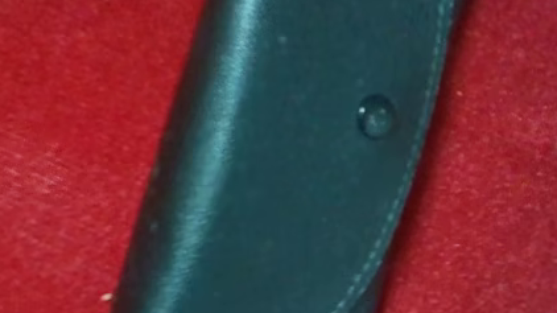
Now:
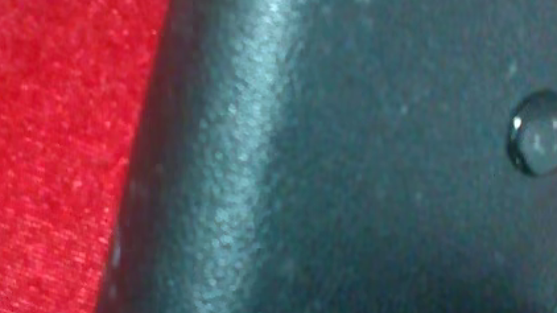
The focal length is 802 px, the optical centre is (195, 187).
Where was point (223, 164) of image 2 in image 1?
[214, 115]
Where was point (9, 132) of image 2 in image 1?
[89, 115]
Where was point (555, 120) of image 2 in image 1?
[382, 109]
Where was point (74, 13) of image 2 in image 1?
[132, 49]
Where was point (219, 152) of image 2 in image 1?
[212, 110]
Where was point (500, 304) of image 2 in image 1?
[355, 206]
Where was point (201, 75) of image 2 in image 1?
[205, 73]
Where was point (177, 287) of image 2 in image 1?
[187, 179]
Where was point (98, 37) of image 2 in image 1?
[145, 63]
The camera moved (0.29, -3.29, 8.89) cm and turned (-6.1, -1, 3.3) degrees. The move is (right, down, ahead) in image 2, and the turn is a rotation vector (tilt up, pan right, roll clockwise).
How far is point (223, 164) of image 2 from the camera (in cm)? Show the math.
Same point in image 1: (214, 115)
Lens distortion: small
With the camera's turn undone = (214, 115) rotated by (6.1, 1, -3.3) degrees = (222, 26)
Disparity in y = 26 − 164 = -138 px
Pixels from centre = 26 − 187 = -161 px
Depth = (focal length × move down − pixels from centre × move ahead) / disparity = (802 × (-3.29) − (-161) × 8.89) / (-138) = (-2638.58 − (-1431.29)) / (-138) = -1207.29 / (-138) = 8.7 cm
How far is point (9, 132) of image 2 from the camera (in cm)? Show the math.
Same point in image 1: (89, 115)
Lens distortion: small
With the camera's turn undone = (89, 115) rotated by (6.1, 1, -3.3) degrees = (95, 34)
Disparity in y = 34 − 132 = -98 px
Pixels from centre = 34 − 187 = -153 px
Depth = (focal length × move down − pixels from centre × move ahead) / disparity = (802 × (-3.29) − (-153) × 8.89) / (-98) = (-2638.58 − (-1360.17)) / (-98) = -1278.41 / (-98) = 13.0 cm
